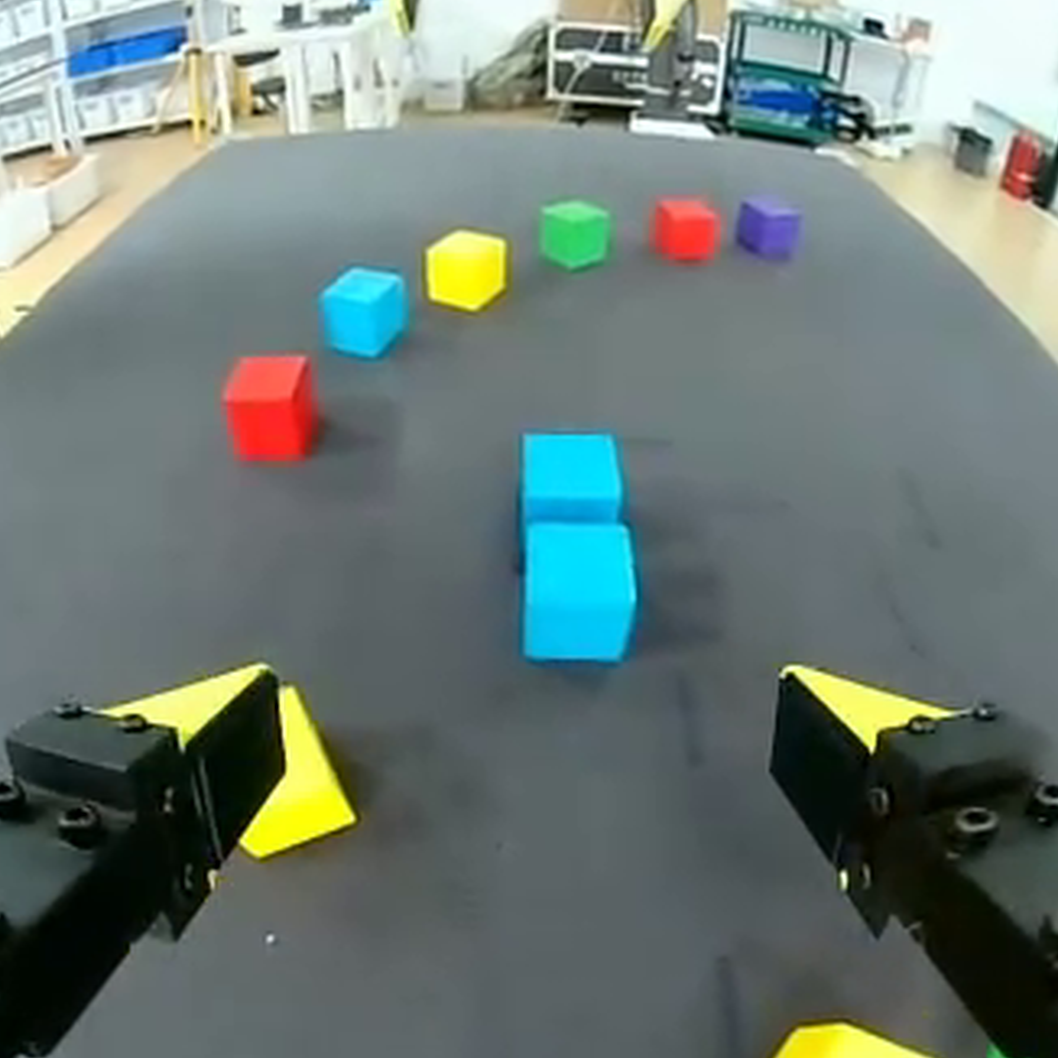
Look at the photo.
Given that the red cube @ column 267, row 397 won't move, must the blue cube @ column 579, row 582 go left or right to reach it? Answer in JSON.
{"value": "left"}
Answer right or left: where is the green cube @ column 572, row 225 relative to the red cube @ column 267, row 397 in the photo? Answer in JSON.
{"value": "right"}
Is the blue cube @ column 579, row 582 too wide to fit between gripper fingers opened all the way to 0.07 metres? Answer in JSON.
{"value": false}
